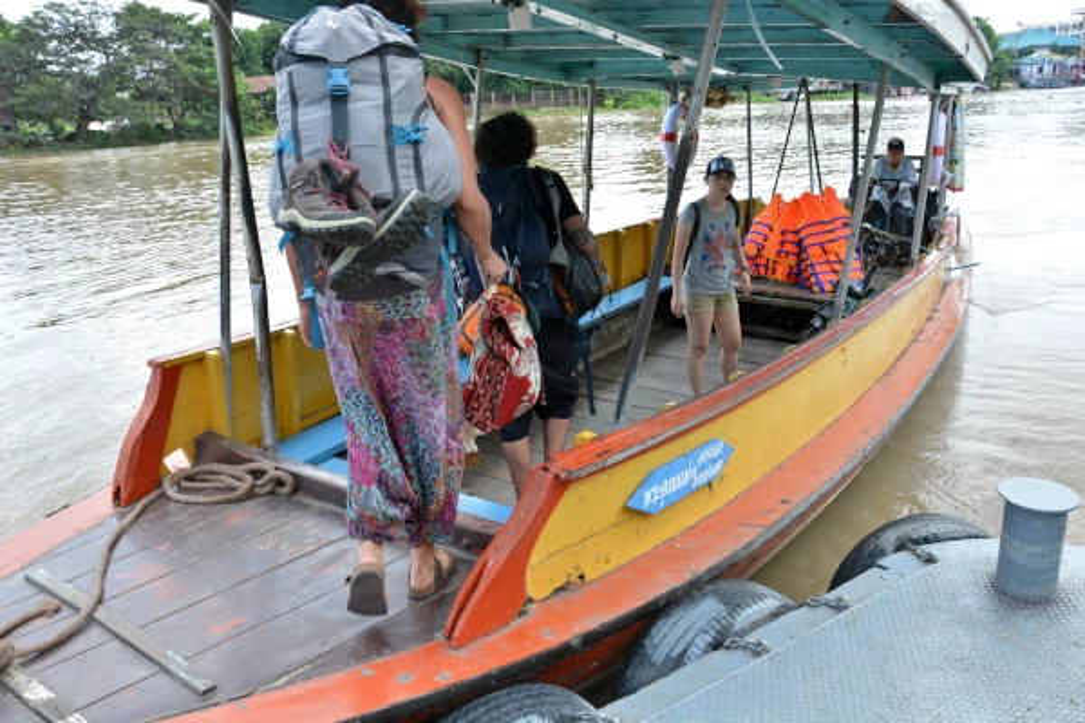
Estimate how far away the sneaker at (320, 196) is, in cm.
189.0
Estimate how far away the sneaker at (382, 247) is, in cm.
194.6
